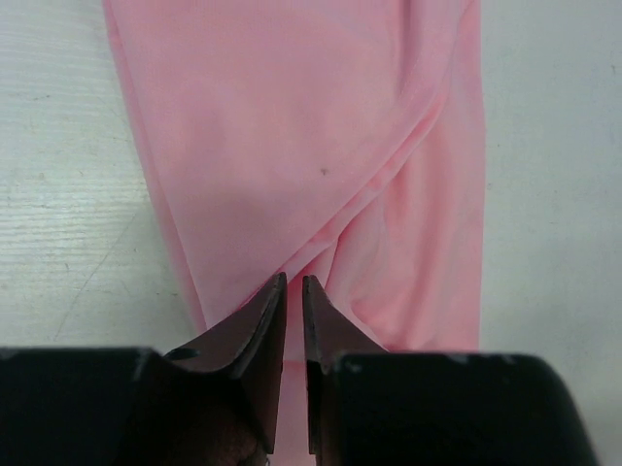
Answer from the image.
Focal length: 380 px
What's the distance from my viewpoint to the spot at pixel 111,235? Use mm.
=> 177 millimetres
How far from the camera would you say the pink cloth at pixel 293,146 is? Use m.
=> 0.192 metres
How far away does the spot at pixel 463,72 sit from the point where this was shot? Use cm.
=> 24.6 centimetres
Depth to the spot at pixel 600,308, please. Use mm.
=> 307 millimetres
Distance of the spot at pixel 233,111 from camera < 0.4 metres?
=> yes
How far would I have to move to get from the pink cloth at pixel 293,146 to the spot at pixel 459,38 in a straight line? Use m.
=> 0.145 metres
